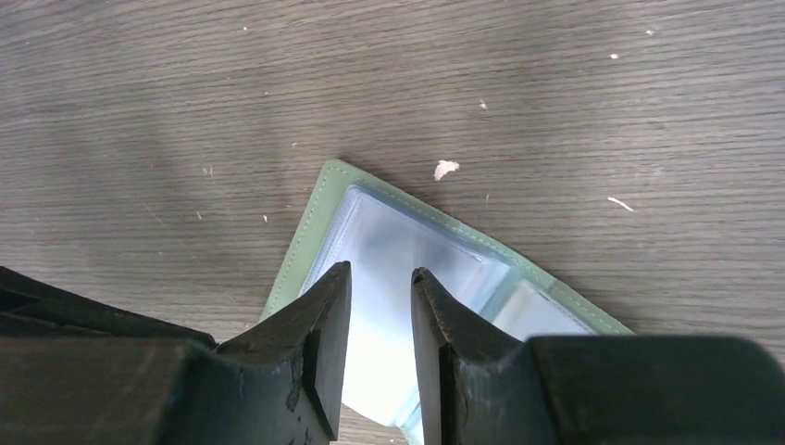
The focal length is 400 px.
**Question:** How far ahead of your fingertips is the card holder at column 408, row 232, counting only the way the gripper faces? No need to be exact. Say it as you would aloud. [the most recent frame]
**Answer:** Nineteen millimetres.

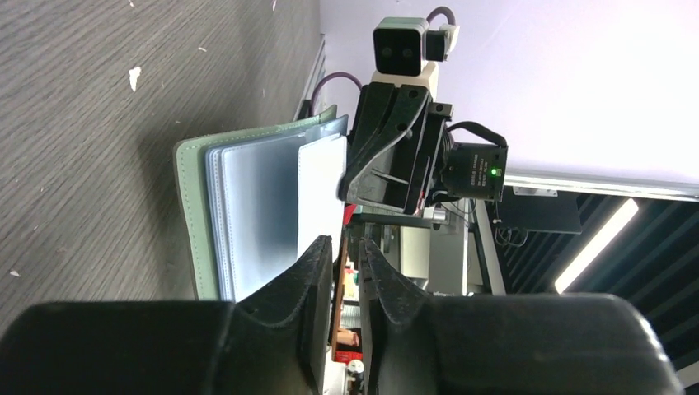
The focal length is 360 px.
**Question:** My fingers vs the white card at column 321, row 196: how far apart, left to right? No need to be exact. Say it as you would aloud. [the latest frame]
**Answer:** Thirteen millimetres left.

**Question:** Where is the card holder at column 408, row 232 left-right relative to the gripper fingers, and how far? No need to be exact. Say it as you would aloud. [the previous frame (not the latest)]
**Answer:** Eleven millimetres right.

